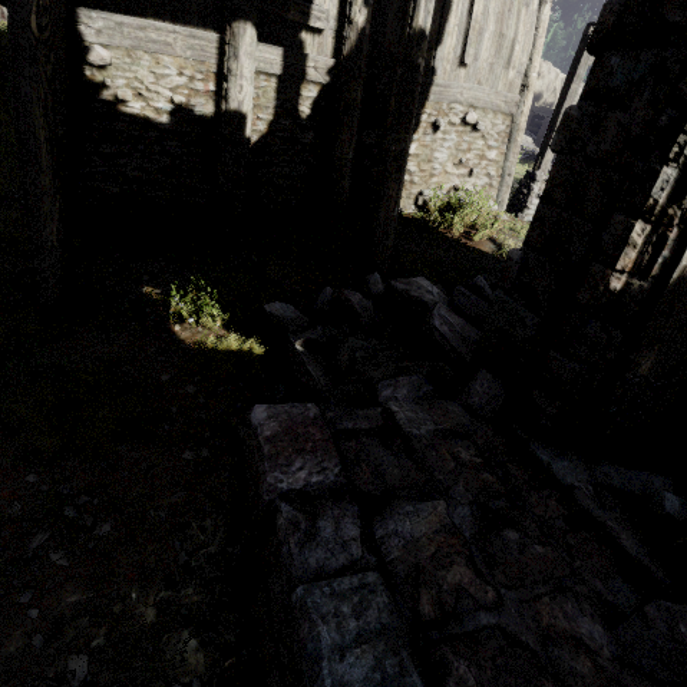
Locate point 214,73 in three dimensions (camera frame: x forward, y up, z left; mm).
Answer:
(7009, 4330, 2063)

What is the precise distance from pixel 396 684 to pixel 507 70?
11.2 meters

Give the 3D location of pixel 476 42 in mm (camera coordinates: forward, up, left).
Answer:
(8763, 6226, -2750)

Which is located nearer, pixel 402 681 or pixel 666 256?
pixel 402 681

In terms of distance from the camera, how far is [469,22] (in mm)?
8552

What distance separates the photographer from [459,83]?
9.16 metres

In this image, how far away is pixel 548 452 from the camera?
384 centimetres

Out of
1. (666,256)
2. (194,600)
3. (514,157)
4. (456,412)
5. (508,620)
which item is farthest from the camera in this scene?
(514,157)

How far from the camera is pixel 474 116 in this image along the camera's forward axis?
31.7 feet

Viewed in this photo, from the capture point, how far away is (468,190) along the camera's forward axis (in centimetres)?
1008

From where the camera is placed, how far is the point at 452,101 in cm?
932

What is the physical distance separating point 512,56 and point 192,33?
271 inches

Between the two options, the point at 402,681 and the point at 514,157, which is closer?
the point at 402,681

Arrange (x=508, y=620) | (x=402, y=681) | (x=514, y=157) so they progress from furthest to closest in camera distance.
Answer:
(x=514, y=157) > (x=508, y=620) > (x=402, y=681)

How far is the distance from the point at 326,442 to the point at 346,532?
0.73 metres

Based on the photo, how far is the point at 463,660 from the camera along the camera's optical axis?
238cm

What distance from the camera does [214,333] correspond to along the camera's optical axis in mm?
5851

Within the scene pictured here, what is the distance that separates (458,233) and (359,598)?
8404 millimetres

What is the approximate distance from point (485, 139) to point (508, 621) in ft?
33.7

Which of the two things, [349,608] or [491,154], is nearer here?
[349,608]

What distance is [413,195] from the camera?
10.1m

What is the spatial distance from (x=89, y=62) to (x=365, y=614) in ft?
24.8

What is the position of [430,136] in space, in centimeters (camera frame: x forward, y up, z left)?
(957, 455, -192)
